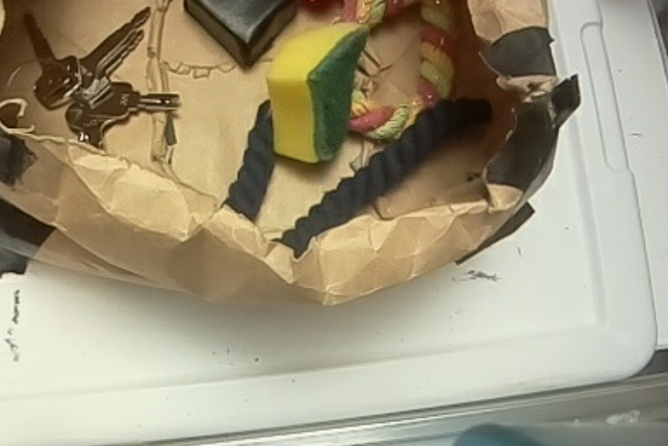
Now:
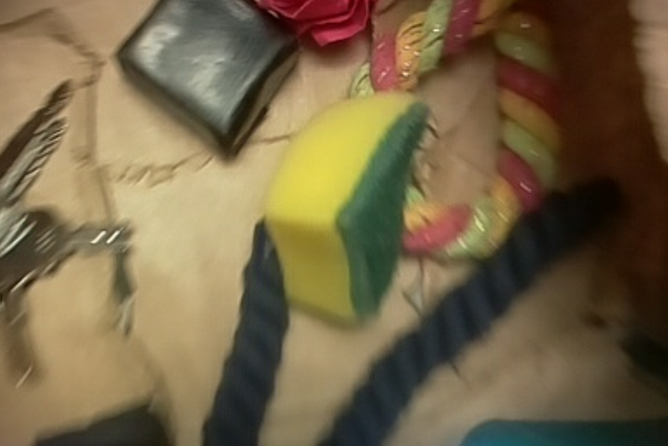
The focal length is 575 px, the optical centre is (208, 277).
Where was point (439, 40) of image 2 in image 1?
[383, 3]
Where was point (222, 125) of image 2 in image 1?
[245, 37]
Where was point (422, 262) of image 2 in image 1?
[363, 143]
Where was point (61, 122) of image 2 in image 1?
[140, 32]
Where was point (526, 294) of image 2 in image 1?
[425, 162]
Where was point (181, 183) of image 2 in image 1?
[213, 79]
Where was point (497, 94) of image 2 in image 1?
[420, 46]
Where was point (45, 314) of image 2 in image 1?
[116, 147]
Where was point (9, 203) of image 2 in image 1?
[100, 76]
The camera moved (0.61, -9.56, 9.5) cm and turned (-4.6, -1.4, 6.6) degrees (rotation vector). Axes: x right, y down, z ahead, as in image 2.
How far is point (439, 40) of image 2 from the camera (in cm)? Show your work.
In image 1: (383, 3)
Lens distortion: too large to triangulate
Depth by eye ≈ 17.0 cm
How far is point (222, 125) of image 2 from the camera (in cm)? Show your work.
In image 1: (245, 37)
Lens distortion: small
Without the rotation = (245, 37) rotated by (4.6, 1.4, -6.6) degrees = (229, -23)
Disparity in y = -23 − 125 = -148 px
Pixels from centre = -23 − 277 = -300 px
Depth = (focal length × move down − pixels from centre × move ahead) ÷ disparity = (575 × (-9.56) − (-300) × 9.5) ÷ (-148) = (-5497 − (-2850)) ÷ (-148) = -2647 ÷ (-148) = 17.9 cm
